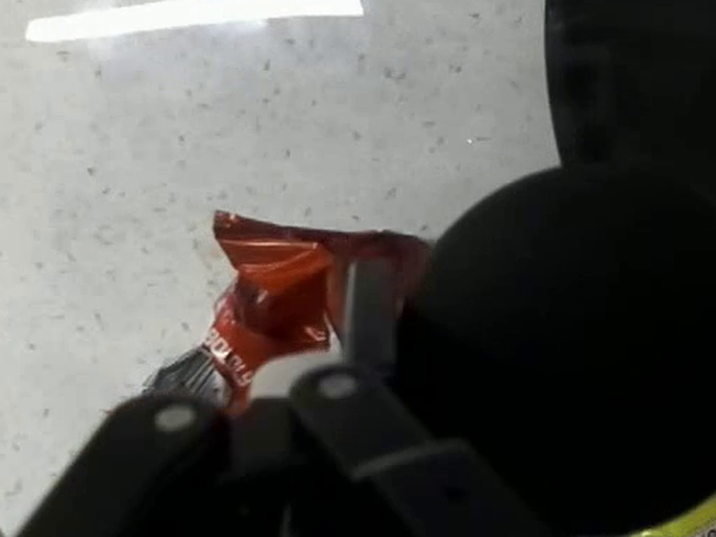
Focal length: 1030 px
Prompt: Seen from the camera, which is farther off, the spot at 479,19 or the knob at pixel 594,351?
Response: The spot at 479,19

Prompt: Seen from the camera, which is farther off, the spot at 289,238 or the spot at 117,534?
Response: The spot at 289,238

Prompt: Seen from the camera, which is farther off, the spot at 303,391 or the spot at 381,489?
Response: The spot at 303,391

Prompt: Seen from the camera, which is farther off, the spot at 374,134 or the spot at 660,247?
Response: The spot at 374,134

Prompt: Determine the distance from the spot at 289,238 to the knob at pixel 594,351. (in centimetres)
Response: Approximately 15.7 cm

